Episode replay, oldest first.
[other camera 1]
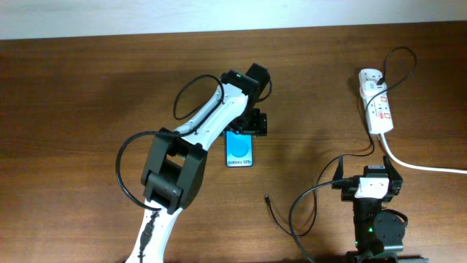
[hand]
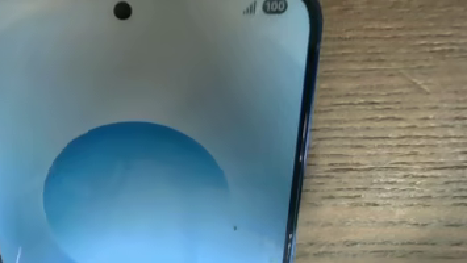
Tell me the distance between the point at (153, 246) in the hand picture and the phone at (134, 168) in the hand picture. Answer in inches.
0.9 in.
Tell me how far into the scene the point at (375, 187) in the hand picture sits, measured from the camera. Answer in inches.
4.5 in.
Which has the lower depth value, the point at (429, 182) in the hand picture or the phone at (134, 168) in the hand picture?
The phone at (134, 168) in the hand picture.
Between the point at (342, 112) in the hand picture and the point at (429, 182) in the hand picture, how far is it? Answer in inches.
1.3 in.
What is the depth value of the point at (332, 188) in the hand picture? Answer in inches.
4.5 in.
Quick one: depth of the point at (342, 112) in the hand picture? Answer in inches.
4.2 in.
